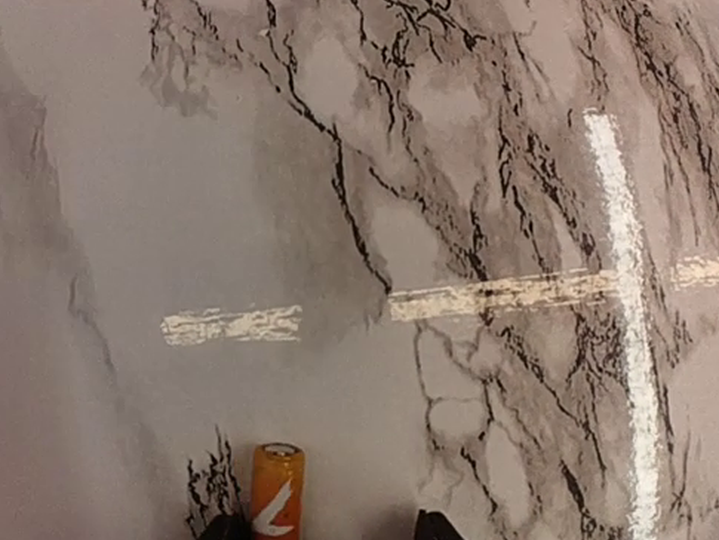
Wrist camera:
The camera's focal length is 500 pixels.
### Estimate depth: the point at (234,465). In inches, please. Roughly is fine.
4 inches.

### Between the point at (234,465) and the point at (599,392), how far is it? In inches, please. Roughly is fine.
3 inches.

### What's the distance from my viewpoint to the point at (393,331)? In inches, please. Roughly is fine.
4 inches.

